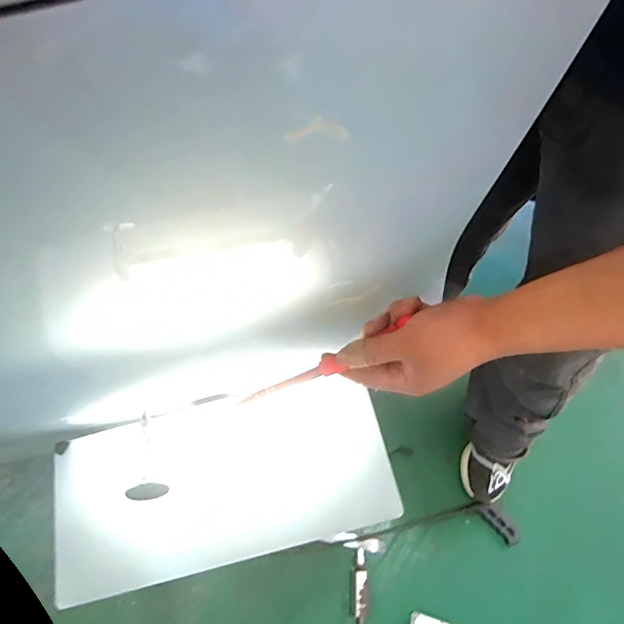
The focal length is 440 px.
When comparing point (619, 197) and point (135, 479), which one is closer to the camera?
point (619, 197)

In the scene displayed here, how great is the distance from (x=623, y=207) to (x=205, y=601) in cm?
103.5

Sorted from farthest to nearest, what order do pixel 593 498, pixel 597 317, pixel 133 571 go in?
pixel 593 498, pixel 133 571, pixel 597 317

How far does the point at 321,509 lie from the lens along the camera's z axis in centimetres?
53.3

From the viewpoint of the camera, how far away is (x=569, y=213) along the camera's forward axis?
1.601ft

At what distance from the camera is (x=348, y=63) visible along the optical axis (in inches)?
15.17

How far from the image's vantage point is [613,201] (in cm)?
44.0

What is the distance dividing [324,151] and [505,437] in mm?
838

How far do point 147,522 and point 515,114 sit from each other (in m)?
0.58

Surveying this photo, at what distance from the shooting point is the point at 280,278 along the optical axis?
17.62 inches

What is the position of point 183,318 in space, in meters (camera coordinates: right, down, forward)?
(-0.125, 0.006, 0.430)

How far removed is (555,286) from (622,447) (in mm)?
1140

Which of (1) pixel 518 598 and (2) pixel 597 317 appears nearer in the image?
(2) pixel 597 317

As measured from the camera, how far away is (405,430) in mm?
1152

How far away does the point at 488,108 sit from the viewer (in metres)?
0.38

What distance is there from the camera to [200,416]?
0.58 m

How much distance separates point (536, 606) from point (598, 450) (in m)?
0.45

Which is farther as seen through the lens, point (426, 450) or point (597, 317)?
point (426, 450)

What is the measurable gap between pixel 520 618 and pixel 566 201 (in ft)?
3.16

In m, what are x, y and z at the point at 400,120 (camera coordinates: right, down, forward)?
(0.081, -0.176, 0.405)

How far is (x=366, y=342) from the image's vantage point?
400 millimetres

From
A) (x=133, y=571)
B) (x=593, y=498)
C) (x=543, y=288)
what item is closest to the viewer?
(x=543, y=288)

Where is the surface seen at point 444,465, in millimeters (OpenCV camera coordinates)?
(329, 382, 1097)
